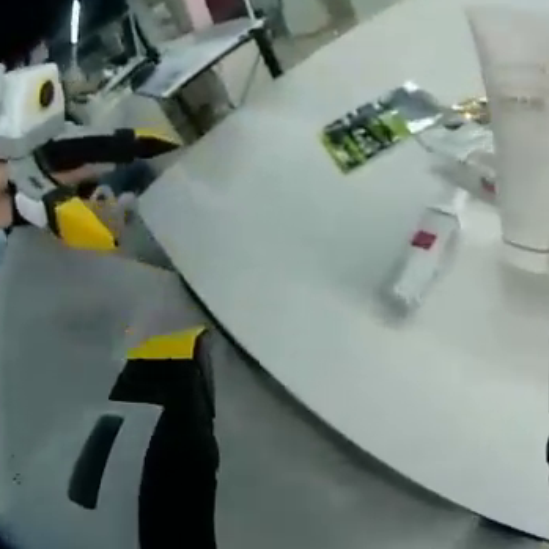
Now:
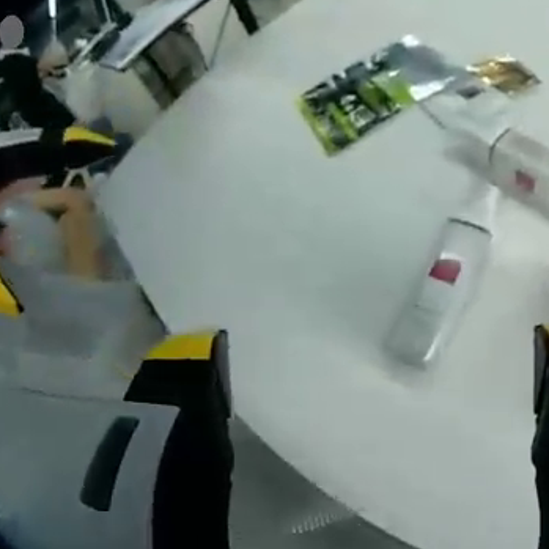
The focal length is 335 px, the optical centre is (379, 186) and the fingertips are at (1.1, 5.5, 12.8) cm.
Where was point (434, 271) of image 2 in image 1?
[414, 242]
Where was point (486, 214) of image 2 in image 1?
[455, 206]
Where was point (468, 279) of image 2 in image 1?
[440, 247]
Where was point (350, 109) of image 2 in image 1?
[360, 139]
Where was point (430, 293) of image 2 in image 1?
[412, 258]
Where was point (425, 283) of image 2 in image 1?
[409, 252]
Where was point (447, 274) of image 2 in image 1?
[423, 243]
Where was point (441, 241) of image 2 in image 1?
[420, 223]
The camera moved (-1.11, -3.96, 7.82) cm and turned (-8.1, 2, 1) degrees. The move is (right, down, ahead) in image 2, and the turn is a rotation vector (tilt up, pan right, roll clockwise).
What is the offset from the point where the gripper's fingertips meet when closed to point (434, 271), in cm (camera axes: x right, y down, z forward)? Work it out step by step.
Same point in image 1: (414, 242)
Lens distortion: small
Corrected for the turn = (414, 242) rotated by (8.1, -2, -1) degrees = (402, 194)
Parallax in y = 194 - 271 = -77 px
Pixels from centre = 194 - 186 = 8 px
Depth = (focal length · move down - pixels from centre · move ahead) / parallax = (335 · (-3.96) - 8 · 7.82) / (-77) = (-1326.6 - 62.56) / (-77) = -1389.16 / (-77) = 18.0 cm
Right of the camera ≈ 3.1 cm
Down from the camera ≈ 4.7 cm
From the fingertips = (right, down, depth) - fingertips = (3.1, 4.7, 18.0) - (1.1, 5.5, 12.8) = (2.0, -0.8, 5.2) cm
Between the fingers? no
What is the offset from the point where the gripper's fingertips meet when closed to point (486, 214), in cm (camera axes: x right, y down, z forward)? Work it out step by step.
Same point in image 1: (455, 206)
Lens distortion: small
Corrected for the turn = (455, 206) rotated by (8.1, -2, -1) degrees = (443, 157)
Parallax in y = 157 - 214 = -57 px
Pixels from centre = 157 - 186 = -29 px
Depth = (focal length · move down - pixels from centre · move ahead) / parallax = (335 · (-3.96) - (-29) · 7.82) / (-57) = (-1326.6 - (-226.78)) / (-57) = -1099.82 / (-57) = 19.3 cm
Right of the camera ≈ 6.4 cm
Down from the camera ≈ 1.7 cm
From the fingertips = (right, down, depth) - fingertips = (6.4, 1.7, 19.3) - (1.1, 5.5, 12.8) = (5.3, -3.8, 6.5) cm
Between the fingers? no
